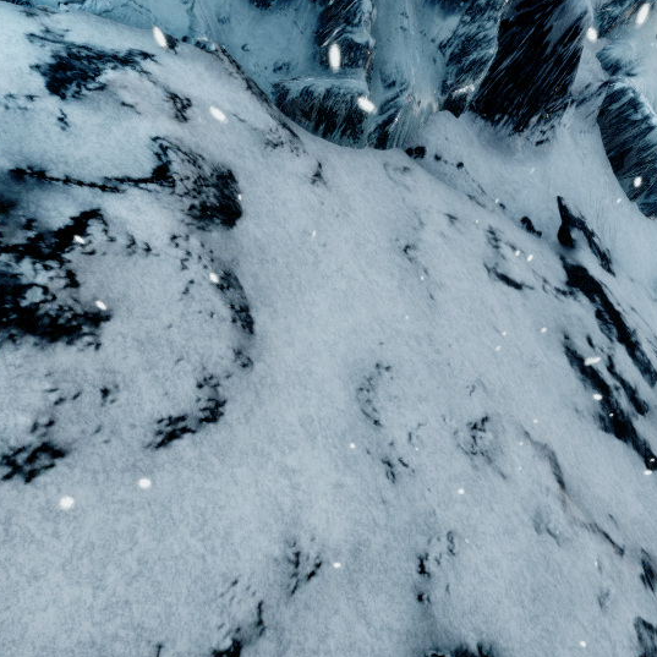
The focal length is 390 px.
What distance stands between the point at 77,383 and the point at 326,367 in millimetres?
2210

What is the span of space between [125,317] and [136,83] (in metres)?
2.97

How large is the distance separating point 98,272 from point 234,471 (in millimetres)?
1886

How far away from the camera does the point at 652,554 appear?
5462 mm

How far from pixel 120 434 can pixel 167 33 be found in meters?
5.32

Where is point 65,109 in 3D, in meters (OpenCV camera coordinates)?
(-2.48, -2.05, 3.87)

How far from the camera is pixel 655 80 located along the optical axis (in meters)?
12.7

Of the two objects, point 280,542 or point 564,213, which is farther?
point 564,213

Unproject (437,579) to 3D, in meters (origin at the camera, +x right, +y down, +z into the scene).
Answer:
(1.01, 2.34, 3.50)

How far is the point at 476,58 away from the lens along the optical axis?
7.93 m

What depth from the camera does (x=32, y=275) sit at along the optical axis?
285 centimetres

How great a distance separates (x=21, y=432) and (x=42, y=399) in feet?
0.74

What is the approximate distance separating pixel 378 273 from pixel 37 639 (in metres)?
4.79

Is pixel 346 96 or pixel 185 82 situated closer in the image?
pixel 185 82

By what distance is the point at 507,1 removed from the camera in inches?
308

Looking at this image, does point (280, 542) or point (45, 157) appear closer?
point (280, 542)

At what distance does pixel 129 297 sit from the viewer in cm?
317

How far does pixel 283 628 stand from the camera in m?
2.76

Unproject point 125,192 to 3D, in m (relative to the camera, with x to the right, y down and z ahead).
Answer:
(-1.83, -1.22, 3.66)

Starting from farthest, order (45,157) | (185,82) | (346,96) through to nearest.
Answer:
(346,96), (185,82), (45,157)

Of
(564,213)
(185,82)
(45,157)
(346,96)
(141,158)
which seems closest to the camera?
(45,157)

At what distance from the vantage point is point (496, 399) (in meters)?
5.33

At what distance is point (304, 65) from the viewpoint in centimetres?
626
